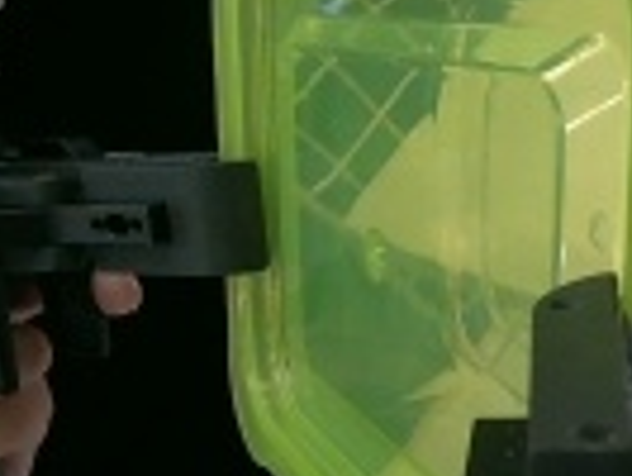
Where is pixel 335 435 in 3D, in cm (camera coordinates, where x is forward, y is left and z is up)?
(23.2, -0.5, -4.3)

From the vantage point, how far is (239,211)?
255 mm

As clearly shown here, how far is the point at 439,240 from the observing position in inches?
7.85

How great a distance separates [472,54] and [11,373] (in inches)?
5.44

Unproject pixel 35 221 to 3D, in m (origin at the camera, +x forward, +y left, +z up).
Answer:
(0.248, 0.059, 0.003)

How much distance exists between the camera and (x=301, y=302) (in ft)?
0.80

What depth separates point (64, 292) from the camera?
284 mm

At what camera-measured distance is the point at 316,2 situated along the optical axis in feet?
0.73

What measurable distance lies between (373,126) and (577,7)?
0.06m

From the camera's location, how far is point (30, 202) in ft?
0.81

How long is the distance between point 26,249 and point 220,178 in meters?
0.04

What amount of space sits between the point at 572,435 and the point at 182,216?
18.2 centimetres

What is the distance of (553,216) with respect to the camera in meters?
0.17

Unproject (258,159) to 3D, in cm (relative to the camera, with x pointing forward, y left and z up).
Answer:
(24.2, 1.1, 1.7)

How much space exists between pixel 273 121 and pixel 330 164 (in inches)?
0.85

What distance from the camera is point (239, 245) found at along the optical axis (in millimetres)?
255

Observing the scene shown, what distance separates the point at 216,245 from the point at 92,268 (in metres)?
0.03

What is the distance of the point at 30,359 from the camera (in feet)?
0.99
